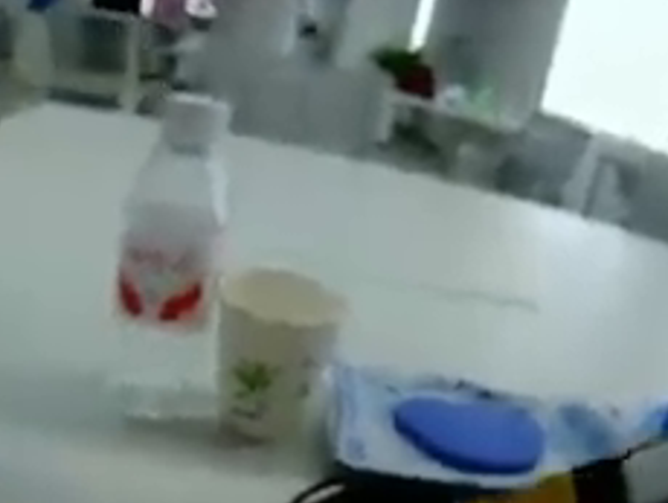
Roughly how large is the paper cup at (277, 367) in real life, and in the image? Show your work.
Actual size ≈ 9.8 cm
Edge pixels: (273, 441), (284, 272)
Apparent size = √((284 - 273)² + (441 - 272)²) = 169 px
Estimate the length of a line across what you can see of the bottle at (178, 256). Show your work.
Actual size ≈ 5.0 cm
Edge pixels: (120, 252), (219, 260)
Apparent size = √((219 - 120)² + (260 - 252)²) = 99 px
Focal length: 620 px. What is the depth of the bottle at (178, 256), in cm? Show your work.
Depth = focal length × actual size / apparent size = 620 × 5.0 / 99 = 31.3 cm
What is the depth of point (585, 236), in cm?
108.2
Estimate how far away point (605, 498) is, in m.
0.20
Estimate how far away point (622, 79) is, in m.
3.36
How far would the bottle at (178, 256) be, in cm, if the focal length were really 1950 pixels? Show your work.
Depth = focal length × actual size / apparent size = 1950 × 5.0 / 99 = 98.5 cm
